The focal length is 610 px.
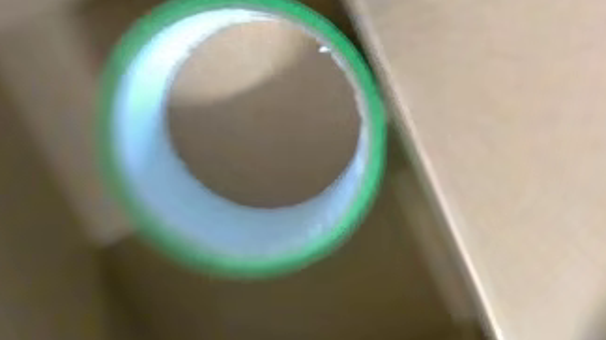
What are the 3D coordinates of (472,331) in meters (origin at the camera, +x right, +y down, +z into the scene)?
(0.074, 0.071, 0.257)

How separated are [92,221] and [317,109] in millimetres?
103

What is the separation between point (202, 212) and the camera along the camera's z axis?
237 mm

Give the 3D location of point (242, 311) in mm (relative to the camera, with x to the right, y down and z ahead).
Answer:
(-25, 60, 263)

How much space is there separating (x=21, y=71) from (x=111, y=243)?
7.5 cm

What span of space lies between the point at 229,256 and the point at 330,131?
6.4 centimetres

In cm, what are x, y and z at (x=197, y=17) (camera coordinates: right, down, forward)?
(-3.3, -4.9, 20.0)

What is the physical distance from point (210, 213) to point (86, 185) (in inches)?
2.16

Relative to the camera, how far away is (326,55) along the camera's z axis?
0.236 m

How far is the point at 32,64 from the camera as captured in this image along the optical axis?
247 mm

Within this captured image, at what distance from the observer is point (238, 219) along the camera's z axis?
243 mm

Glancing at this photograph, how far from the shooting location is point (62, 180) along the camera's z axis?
0.257 meters

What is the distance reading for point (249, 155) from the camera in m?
0.248

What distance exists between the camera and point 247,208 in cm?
25.2

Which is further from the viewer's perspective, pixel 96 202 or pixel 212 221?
pixel 96 202

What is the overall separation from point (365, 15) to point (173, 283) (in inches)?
6.42

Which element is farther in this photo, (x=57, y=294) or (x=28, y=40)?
(x=57, y=294)

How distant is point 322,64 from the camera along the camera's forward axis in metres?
0.236

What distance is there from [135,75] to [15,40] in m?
0.072

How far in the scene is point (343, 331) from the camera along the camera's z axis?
10.30 inches
